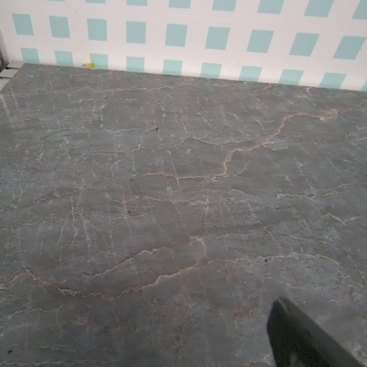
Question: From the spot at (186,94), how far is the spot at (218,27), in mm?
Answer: 112 millimeters

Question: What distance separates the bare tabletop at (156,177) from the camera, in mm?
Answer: 271 millimeters

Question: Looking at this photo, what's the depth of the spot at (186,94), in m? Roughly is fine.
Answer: 0.37 meters

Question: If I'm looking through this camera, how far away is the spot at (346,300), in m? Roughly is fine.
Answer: 0.22 meters

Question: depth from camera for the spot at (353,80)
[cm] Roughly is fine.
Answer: 46 centimeters

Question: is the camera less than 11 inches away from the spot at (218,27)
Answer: no

